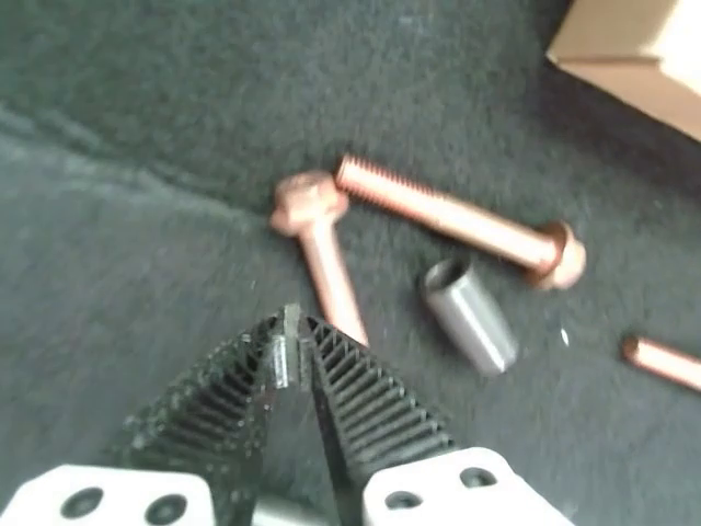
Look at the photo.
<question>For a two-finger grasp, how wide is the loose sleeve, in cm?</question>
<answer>1.6 cm, roughly.</answer>
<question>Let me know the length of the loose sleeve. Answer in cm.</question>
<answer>About 3.4 cm, I think.</answer>
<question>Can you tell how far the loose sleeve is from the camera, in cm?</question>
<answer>That's 12.8 cm.</answer>
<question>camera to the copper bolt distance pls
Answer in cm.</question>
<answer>That's 12.3 cm.</answer>
